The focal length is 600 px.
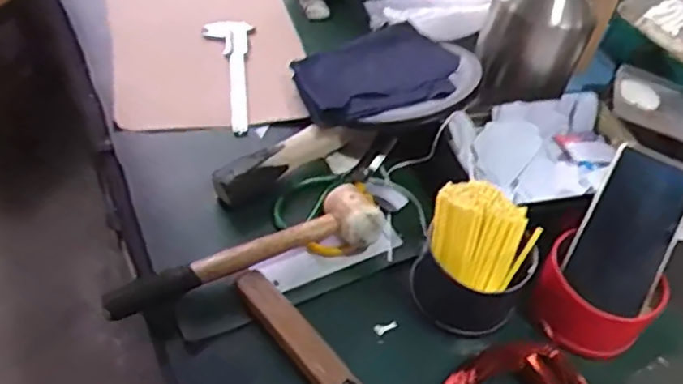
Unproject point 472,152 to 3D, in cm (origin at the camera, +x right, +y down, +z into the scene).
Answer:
(13.9, -4.2, 64.3)

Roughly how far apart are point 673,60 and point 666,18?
0.069 metres

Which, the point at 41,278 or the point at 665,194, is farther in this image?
the point at 41,278

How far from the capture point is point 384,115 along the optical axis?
63.6 centimetres

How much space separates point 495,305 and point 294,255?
0.193m

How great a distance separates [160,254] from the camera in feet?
2.257

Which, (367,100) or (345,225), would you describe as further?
(367,100)

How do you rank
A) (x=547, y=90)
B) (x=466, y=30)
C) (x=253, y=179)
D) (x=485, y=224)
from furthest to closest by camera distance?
(x=466, y=30) > (x=547, y=90) > (x=253, y=179) > (x=485, y=224)

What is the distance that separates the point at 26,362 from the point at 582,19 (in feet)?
4.237

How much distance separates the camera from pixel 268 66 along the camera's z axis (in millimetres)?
860

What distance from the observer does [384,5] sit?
0.857 m

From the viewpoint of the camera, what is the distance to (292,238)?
0.567 metres

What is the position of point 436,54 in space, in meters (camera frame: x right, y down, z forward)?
(0.111, -0.161, 0.706)

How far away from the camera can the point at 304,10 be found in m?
0.902

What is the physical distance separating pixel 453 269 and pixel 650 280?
17.6 cm

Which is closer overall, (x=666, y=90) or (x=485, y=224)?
(x=485, y=224)

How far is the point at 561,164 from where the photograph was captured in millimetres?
674

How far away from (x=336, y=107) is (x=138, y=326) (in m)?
0.888

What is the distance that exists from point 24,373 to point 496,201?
1216mm

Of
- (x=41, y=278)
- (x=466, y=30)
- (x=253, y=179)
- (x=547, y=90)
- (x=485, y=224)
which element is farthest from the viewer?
(x=41, y=278)

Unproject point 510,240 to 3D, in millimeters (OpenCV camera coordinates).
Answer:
(152, 43, 544)

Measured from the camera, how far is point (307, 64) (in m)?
0.744

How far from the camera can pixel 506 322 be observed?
0.558 meters
